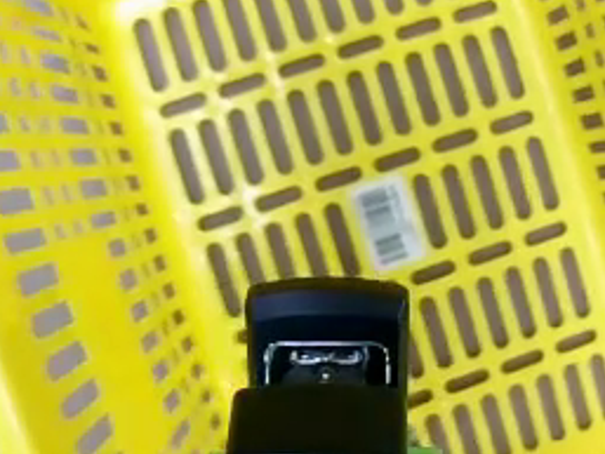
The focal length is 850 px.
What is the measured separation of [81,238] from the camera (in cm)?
27.5

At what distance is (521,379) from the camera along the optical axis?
1.261ft

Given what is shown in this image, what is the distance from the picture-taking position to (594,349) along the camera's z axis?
0.385 m

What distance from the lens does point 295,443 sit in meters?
0.113

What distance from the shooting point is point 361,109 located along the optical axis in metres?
0.379

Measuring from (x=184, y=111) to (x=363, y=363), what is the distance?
9.90 inches

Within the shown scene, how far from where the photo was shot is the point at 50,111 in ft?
0.920

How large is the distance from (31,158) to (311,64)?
15.9 centimetres

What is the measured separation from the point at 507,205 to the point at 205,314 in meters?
0.144

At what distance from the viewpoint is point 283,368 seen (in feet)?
0.486

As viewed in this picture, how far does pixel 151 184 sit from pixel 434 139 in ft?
0.415

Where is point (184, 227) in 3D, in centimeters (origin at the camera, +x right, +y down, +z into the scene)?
(-5.2, 0.0, 37.6)

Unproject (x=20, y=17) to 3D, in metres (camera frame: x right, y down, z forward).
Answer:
(-0.097, -0.071, 0.276)

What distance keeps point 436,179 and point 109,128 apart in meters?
0.145

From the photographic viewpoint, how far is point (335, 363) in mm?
148

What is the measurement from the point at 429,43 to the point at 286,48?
2.53 inches

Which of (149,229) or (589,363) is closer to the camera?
(149,229)

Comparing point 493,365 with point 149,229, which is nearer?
point 149,229

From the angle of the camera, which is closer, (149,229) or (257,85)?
(149,229)

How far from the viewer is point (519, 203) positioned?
38.2 centimetres

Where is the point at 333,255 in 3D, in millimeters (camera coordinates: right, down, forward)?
(13, 12, 378)
